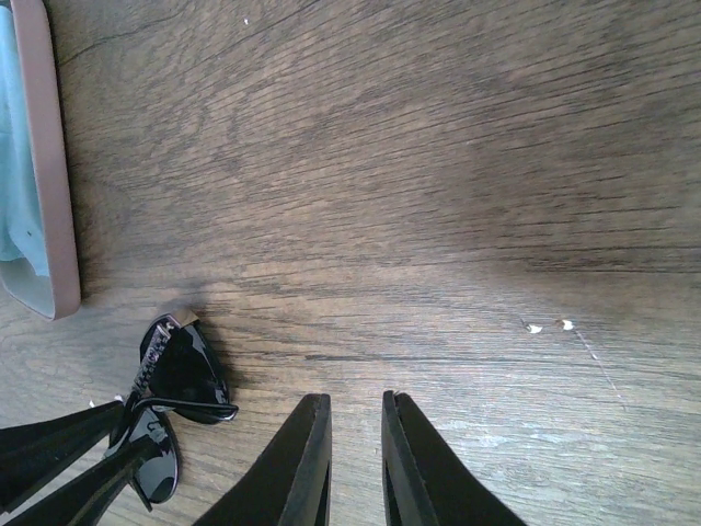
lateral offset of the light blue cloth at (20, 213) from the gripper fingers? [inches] 7 inches left.
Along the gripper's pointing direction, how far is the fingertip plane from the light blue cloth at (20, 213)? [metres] Approx. 0.14 metres.
